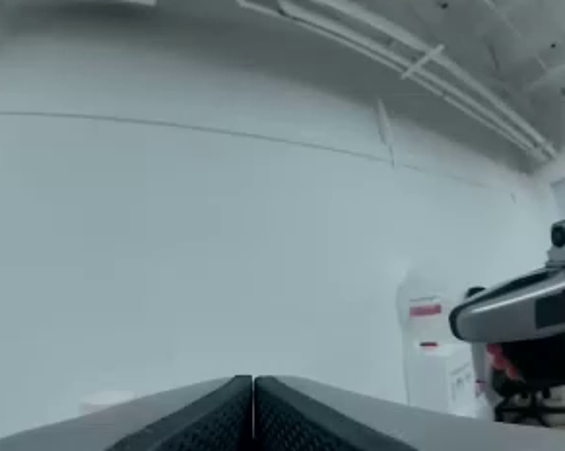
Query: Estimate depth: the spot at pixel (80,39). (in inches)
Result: Approx. 47.0 inches.
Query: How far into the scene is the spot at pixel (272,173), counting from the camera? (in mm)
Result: Approx. 1524 millimetres.
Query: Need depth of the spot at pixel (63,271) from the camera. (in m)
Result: Approx. 0.920 metres.
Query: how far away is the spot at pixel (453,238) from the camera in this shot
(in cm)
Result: Approx. 223.2 centimetres.
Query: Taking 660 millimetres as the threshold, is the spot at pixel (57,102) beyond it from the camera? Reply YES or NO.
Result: YES.
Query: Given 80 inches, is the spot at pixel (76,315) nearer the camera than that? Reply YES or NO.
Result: YES.
